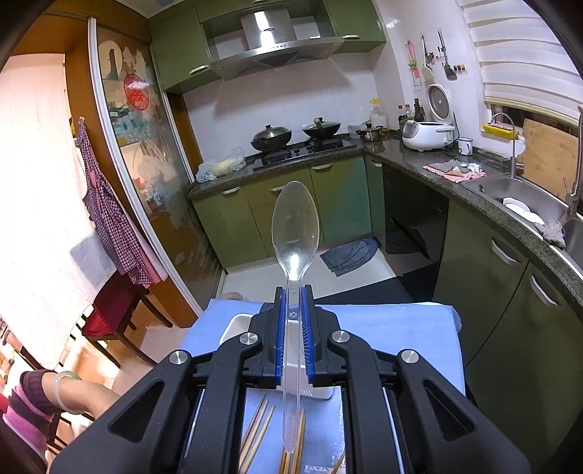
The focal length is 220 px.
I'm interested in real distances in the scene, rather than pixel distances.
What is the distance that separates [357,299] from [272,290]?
25.04 inches

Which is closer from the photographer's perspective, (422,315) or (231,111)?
(422,315)

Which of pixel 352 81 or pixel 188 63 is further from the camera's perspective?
pixel 352 81

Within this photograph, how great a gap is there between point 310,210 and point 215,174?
5.671 feet

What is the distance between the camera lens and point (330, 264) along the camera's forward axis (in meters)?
1.74

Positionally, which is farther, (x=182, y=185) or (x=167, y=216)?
(x=182, y=185)

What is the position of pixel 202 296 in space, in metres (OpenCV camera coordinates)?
(-0.602, 0.387, 1.432)

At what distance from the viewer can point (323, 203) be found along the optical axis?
163.7cm

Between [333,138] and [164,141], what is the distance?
4.204 ft

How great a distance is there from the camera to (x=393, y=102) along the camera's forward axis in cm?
148.0

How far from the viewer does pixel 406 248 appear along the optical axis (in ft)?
3.96

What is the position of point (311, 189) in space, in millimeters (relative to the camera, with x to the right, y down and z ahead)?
(158, -367, 1567)

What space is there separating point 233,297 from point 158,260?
21.10 inches

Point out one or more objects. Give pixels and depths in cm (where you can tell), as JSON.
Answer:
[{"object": "counter", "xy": [509, 219]}, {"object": "white tray", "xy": [237, 324], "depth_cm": 31.0}, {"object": "chair", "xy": [109, 310], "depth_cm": 96.8}, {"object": "clear plastic spoon", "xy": [295, 226]}]

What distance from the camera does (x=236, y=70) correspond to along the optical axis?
135.4 cm

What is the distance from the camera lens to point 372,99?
5.391ft

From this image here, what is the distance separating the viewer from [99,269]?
0.87 metres

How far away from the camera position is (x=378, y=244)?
1.78m
